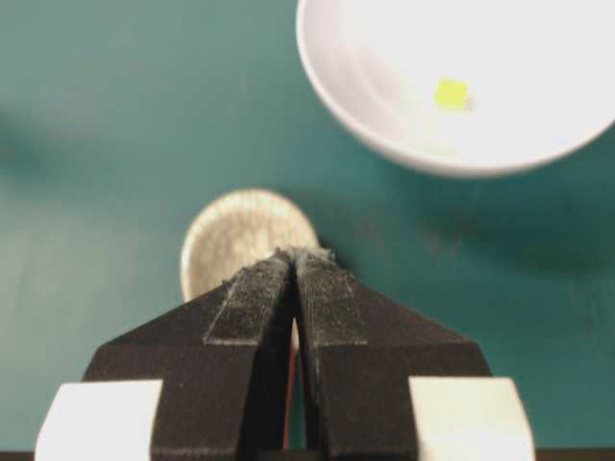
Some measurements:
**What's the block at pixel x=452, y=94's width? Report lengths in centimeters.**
1.6 centimeters

